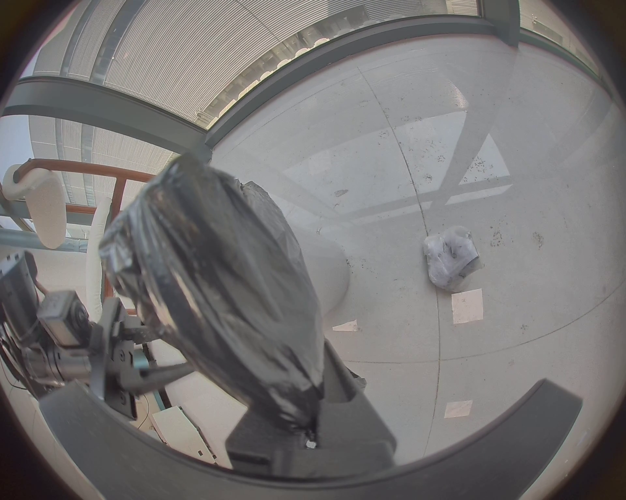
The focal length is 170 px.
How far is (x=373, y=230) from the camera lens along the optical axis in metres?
0.35

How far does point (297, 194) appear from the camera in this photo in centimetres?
44.1

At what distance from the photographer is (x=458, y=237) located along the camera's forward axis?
0.684 ft

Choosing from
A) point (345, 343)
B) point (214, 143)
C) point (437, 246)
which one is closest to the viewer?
point (437, 246)

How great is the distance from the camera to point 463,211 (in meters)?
0.26

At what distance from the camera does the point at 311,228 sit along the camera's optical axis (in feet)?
1.36

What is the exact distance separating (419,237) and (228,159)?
75.7 cm

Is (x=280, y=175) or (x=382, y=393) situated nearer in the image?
(x=382, y=393)

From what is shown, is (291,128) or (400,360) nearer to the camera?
(400,360)

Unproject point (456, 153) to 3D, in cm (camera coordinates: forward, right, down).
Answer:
(26.1, 30.7, -20.8)

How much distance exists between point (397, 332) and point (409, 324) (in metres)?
0.03

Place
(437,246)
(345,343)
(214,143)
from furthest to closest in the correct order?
(214,143) > (345,343) > (437,246)

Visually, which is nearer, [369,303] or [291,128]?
[369,303]

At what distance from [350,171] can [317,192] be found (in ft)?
0.31

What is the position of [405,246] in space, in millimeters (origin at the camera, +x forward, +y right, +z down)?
(315, 186, -9)

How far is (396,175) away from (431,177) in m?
0.08

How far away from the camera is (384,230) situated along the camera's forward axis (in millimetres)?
336

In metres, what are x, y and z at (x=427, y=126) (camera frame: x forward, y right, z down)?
(0.287, 0.263, -0.285)

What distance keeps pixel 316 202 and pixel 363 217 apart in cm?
12.4

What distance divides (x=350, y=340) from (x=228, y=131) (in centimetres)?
97.8

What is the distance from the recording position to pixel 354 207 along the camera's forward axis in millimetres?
369

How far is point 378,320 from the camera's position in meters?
0.33

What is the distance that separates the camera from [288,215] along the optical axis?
0.45 m
